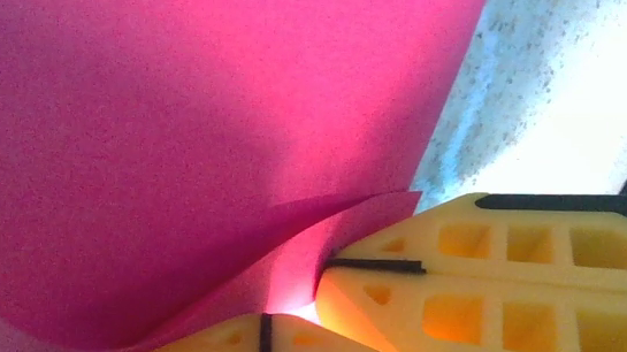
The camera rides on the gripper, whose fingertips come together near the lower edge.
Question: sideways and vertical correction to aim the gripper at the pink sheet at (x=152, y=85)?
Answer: Left: 0.5in; up: 2.3in.

